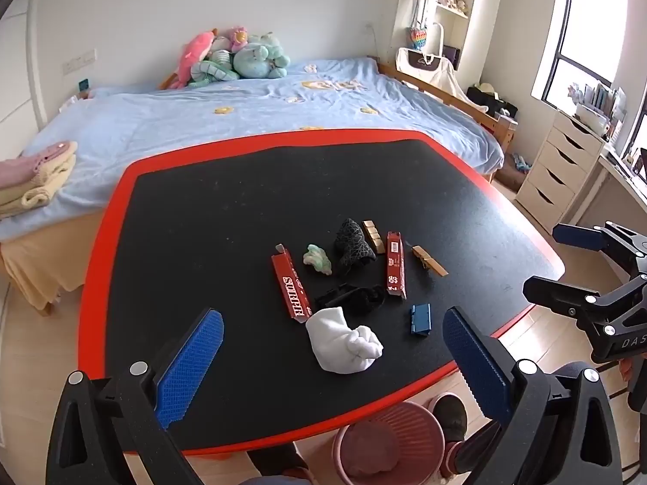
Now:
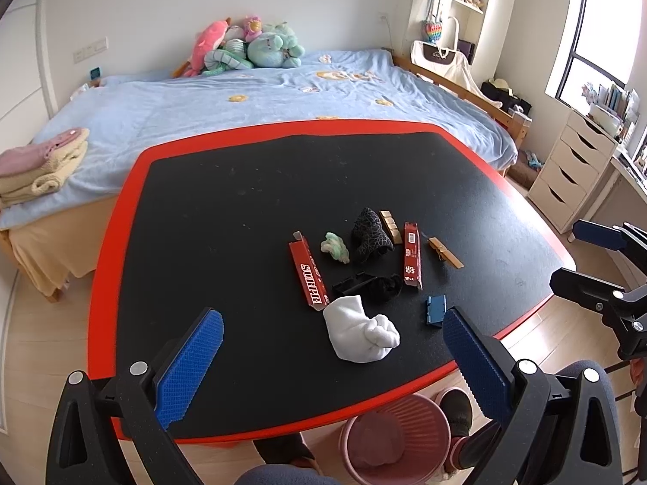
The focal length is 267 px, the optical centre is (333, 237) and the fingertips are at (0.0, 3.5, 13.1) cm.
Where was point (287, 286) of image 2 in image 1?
[271, 298]
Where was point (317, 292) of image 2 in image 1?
[300, 305]
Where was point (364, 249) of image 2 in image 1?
[346, 261]
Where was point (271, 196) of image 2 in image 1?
[254, 209]
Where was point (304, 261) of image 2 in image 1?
[286, 273]
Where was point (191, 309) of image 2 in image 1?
[180, 320]
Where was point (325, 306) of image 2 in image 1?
[307, 319]
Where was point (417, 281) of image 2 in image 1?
[400, 291]
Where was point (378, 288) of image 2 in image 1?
[360, 299]
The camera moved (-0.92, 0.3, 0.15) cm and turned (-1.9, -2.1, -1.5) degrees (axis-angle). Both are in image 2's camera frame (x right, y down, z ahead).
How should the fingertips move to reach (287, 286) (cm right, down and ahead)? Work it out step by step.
Match in image 1: (271, 298)
Lens distortion: small
With the camera's turn undone = (271, 298) rotated by (1.9, 2.1, 1.5) degrees = (280, 287)
Disparity in x = 280 - 287 = -7 px, too small to triangulate
Depth ≈ 26.7 cm
Right of the camera = (x - centre x) * depth / focal length = (287 - 333) * 26.7 / 267 = -4.6 cm
Down from the camera = (y - centre y) * depth / focal length = (286 - 237) * 26.7 / 267 = 4.9 cm
Offset = (right, down, depth) - fingertips = (-4.6, 4.9, 26.7) - (0.0, 3.5, 13.1) = (-4.6, 1.4, 13.6) cm
Would the fingertips close on that exact spot? no
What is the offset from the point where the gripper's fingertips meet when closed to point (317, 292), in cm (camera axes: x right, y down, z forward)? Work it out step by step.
Match in image 1: (300, 305)
Lens distortion: small
With the camera's turn undone = (300, 305) rotated by (1.9, 2.1, 1.5) degrees = (308, 295)
Disparity in x = 308 - 317 = -9 px, too small to triangulate
Depth ≈ 25.0 cm
Right of the camera = (x - centre x) * depth / focal length = (317 - 333) * 25.0 / 267 = -1.5 cm
Down from the camera = (y - centre y) * depth / focal length = (292 - 237) * 25.0 / 267 = 5.1 cm
Offset = (right, down, depth) - fingertips = (-1.5, 5.1, 25.0) - (0.0, 3.5, 13.1) = (-1.5, 1.6, 11.9) cm
Would the fingertips close on that exact spot? no
